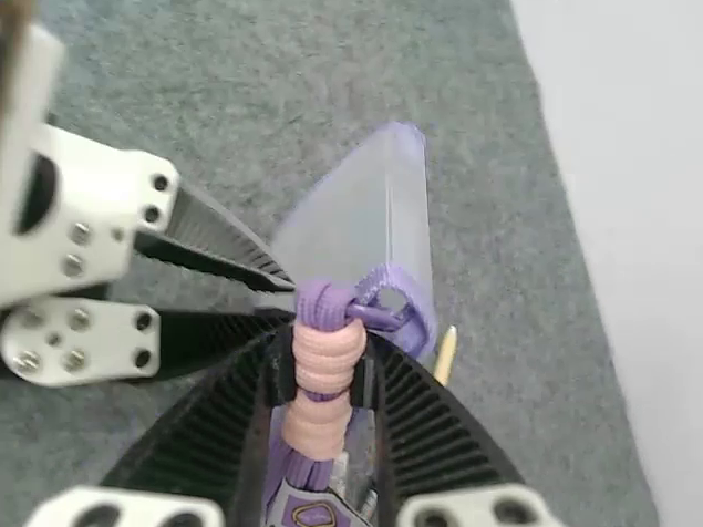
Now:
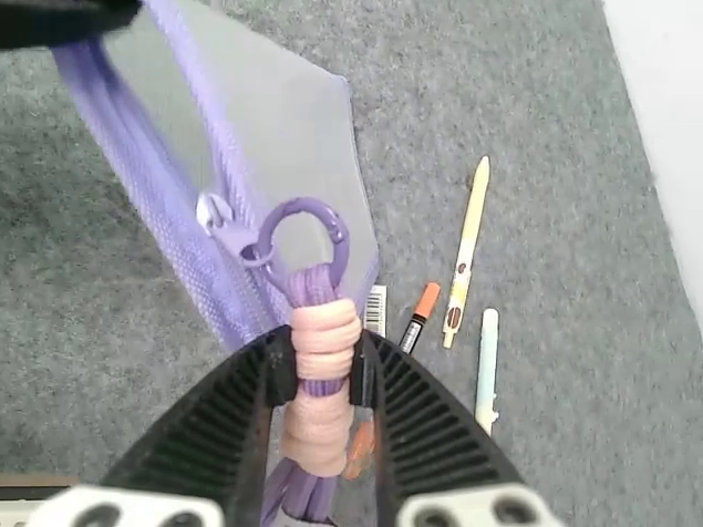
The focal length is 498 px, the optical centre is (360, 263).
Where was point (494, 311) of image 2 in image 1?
hidden
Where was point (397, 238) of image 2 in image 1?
hidden
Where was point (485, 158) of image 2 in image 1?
[451, 329]
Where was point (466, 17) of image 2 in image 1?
[443, 200]
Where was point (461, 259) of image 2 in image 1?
hidden
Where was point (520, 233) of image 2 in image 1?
[480, 401]
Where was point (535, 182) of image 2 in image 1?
[496, 352]
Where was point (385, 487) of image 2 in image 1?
on the gripper
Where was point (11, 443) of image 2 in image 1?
out of view
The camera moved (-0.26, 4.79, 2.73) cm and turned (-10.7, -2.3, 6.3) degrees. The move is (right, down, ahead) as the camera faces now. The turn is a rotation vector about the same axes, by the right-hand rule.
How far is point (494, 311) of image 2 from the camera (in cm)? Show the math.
In image 1: hidden, so can't triangulate
Estimated depth: about 37.3 cm
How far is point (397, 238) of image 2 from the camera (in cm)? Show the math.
In image 1: hidden, so can't triangulate
Estimated depth: about 35.2 cm
